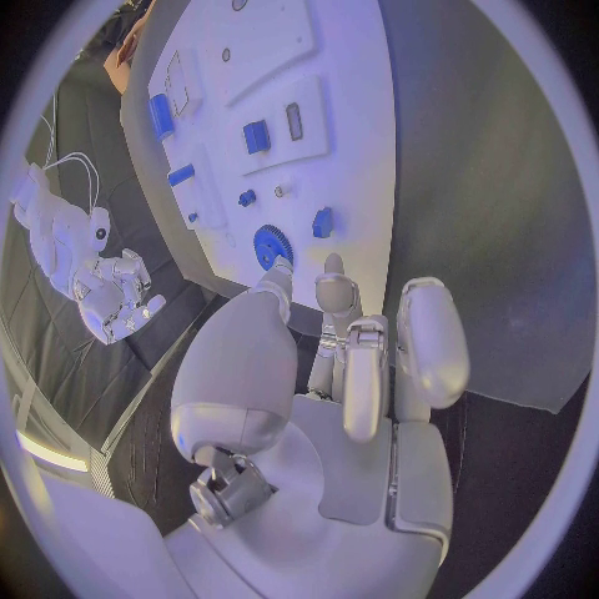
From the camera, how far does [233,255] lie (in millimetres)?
288

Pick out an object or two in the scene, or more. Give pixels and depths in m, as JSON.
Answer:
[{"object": "gear", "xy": [271, 245], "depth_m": 0.200}]

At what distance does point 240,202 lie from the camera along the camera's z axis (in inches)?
6.97

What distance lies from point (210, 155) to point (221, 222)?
85 mm

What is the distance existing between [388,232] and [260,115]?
0.144m

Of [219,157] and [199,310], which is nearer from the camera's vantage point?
[219,157]

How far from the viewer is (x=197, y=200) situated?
230mm

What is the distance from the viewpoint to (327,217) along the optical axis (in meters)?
0.144

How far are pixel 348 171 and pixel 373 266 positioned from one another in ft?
0.245

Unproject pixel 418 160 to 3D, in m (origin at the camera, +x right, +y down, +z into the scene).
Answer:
(0.084, -0.082, 0.089)

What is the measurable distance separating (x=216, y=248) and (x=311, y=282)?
22.1 cm

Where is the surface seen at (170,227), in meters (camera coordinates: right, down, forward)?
(-0.431, -0.192, 0.430)

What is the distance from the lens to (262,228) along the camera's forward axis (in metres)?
0.197

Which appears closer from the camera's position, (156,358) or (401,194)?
(401,194)

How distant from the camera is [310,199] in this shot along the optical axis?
153 mm

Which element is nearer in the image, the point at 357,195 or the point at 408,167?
the point at 408,167

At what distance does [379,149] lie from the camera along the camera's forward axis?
0.318 feet

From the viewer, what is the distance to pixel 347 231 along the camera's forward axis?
0.152 metres
